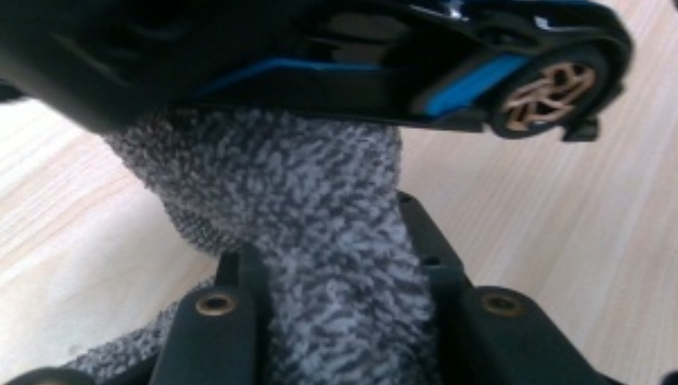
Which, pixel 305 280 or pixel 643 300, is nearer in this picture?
pixel 305 280

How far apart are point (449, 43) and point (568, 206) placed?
14.0 centimetres

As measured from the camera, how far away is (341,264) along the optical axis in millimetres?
73

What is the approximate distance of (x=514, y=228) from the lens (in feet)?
0.620

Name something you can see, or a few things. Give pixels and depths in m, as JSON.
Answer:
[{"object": "grey speckled cloth", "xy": [302, 185], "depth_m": 0.076}]

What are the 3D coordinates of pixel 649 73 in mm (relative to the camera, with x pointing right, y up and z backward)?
(145, 56, -248)

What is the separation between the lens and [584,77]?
0.303ft

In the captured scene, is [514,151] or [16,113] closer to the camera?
[16,113]

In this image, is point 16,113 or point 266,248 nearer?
point 266,248

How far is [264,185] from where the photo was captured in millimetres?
77

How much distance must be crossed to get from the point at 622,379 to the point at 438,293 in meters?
0.124

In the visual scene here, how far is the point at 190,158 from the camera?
3.13 inches

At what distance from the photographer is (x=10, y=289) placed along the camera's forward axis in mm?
141

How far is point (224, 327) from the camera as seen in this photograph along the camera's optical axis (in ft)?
0.220

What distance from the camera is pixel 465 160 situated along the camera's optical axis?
7.89 inches

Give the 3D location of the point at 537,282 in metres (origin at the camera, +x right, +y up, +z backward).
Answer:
(0.069, -0.032, -0.179)

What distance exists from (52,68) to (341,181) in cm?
4.3
